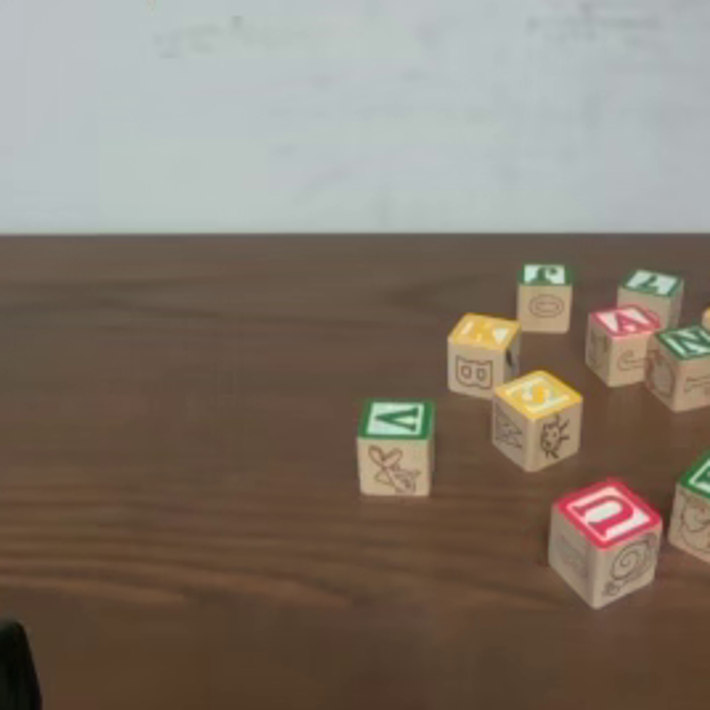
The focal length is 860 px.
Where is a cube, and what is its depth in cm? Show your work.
Position in the image: (605, 523)
Endpoints: (552, 567), (658, 514)
Span in the image = sqrt((658 - 552)**2 + (567 - 514)**2) = 119 px
Real span ~ 4.5 cm
Depth = focal length * real span / span in the image = 860 * 4.5 / 119 = 32.5 cm
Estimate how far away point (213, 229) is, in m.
0.624
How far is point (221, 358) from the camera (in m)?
0.471
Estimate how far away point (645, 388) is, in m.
0.442
